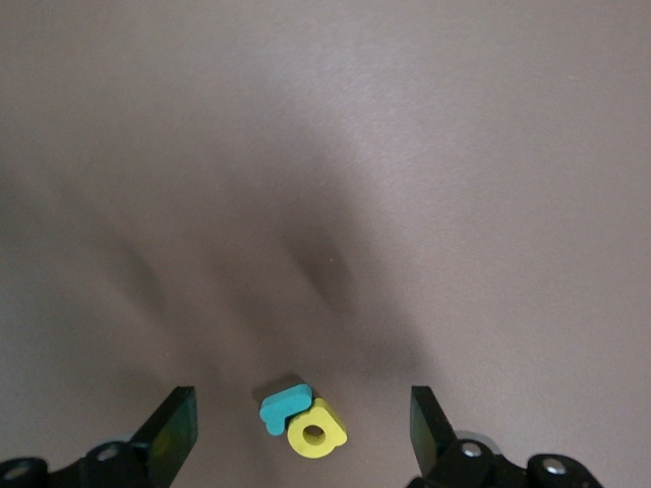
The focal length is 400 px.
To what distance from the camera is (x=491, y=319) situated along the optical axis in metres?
0.183

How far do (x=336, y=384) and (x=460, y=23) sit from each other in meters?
0.166

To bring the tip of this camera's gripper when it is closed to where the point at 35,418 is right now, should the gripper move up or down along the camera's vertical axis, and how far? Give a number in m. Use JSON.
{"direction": "down", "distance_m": 0.020}

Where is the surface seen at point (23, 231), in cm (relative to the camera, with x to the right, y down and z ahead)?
(-13.2, -0.7, 16.9)

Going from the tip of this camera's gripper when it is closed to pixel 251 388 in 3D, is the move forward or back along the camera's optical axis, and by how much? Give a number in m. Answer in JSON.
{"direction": "forward", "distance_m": 0.023}

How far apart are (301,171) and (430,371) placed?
4.39 inches

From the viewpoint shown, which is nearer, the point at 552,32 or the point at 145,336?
the point at 552,32

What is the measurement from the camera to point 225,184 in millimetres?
167

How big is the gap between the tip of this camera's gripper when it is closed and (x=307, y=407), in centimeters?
2.2

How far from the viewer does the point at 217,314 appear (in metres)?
0.179

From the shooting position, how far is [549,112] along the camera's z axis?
0.164 metres

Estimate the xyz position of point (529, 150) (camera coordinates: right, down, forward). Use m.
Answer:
(0.086, -0.042, 0.167)

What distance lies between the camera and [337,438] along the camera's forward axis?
0.188 meters

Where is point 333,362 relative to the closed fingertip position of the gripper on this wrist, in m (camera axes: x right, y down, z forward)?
(0.012, -0.009, 0.021)

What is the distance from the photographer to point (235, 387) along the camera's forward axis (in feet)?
0.614

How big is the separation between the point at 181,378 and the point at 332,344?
0.073 meters

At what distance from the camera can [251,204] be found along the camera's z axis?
169 mm

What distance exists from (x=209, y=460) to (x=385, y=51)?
0.206 metres

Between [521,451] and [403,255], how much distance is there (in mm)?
122

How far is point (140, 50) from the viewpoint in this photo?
155mm

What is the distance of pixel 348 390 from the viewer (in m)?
0.189

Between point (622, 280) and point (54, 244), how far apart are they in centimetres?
25.6

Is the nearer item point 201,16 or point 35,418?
point 201,16

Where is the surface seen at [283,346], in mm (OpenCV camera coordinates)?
(-21, 45, 183)
